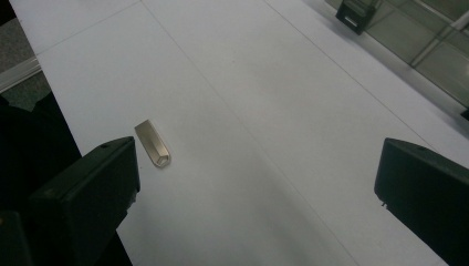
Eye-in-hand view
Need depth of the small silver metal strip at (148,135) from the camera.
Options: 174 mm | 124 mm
174 mm
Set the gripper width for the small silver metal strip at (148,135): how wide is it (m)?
0.013 m
